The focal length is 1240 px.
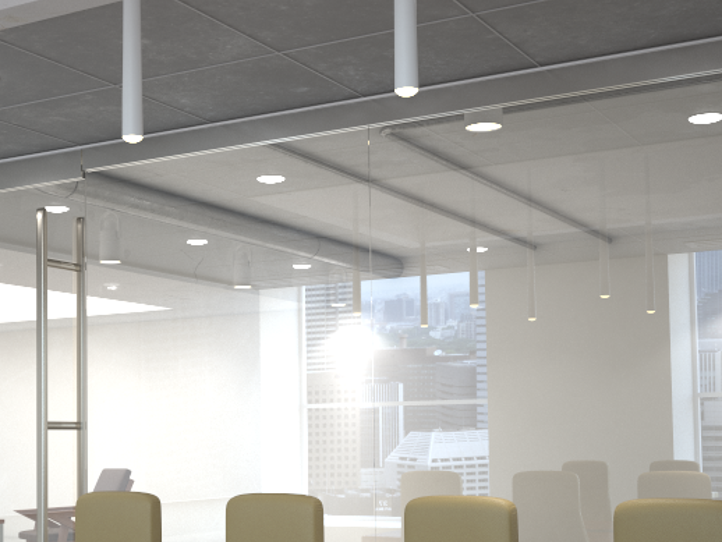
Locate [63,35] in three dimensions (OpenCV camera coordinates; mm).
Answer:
(-1377, -1088, 5733)

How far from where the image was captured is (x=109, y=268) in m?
7.65

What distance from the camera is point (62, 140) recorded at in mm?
7638

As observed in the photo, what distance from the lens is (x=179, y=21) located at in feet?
18.4

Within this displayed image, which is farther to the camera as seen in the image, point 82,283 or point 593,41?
point 82,283

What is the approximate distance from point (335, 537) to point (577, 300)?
1.85 metres

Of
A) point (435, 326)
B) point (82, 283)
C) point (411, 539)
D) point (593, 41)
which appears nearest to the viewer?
point (411, 539)

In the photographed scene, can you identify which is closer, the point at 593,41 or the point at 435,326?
the point at 593,41

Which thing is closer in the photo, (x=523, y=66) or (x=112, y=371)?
(x=523, y=66)

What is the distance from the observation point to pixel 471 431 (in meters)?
6.45

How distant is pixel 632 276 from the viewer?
618 centimetres

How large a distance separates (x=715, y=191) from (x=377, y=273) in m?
1.80

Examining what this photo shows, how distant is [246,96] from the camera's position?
6839 mm

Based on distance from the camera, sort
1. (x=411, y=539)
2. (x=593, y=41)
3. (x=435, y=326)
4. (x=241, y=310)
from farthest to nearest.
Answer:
1. (x=241, y=310)
2. (x=435, y=326)
3. (x=593, y=41)
4. (x=411, y=539)

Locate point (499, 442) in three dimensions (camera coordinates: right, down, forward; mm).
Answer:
(712, 883, 6380)

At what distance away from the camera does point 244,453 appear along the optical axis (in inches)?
278

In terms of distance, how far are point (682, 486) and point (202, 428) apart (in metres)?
2.76

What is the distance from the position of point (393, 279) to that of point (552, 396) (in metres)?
1.09

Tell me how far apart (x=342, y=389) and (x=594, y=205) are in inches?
65.9

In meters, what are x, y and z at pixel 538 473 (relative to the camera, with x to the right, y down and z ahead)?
(0.90, 1.02, 6.27)

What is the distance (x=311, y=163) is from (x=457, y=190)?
92 cm

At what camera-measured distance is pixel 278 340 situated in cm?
704

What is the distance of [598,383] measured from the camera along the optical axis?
6189mm
